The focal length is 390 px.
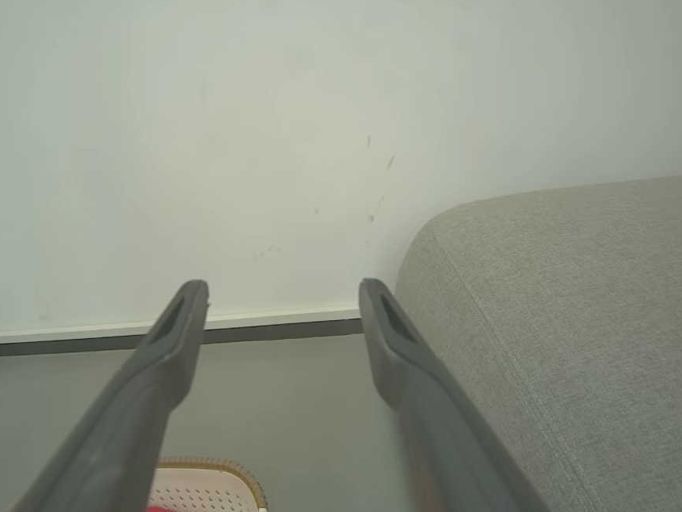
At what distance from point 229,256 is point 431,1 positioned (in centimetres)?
47.7

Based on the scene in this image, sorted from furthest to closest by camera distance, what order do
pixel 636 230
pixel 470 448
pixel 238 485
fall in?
1. pixel 238 485
2. pixel 636 230
3. pixel 470 448

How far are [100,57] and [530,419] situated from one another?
648 mm

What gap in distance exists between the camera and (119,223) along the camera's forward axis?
0.622m

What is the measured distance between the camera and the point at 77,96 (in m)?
0.520

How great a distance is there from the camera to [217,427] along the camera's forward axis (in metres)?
0.599

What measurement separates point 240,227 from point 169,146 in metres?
0.168

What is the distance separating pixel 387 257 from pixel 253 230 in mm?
240

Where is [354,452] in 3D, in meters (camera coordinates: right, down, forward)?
(0.021, 0.295, 0.557)

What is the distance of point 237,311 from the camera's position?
2.386 ft

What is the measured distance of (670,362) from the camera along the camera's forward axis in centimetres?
24.4

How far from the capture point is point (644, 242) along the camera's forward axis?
0.345 metres

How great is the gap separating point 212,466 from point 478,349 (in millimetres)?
316

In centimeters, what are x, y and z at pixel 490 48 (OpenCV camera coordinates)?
(19.6, -27.4, 53.3)

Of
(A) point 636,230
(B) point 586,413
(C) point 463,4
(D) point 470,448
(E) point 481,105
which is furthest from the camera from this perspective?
(E) point 481,105

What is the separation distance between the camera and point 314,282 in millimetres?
702

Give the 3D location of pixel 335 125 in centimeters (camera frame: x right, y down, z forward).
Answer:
(-0.9, -19.1, 56.8)

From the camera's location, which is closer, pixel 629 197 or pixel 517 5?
pixel 629 197

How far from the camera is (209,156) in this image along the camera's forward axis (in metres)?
0.578

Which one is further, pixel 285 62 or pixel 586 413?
pixel 285 62

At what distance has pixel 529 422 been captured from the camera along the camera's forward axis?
0.258 meters

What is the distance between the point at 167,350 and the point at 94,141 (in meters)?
0.620

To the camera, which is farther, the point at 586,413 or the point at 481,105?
the point at 481,105
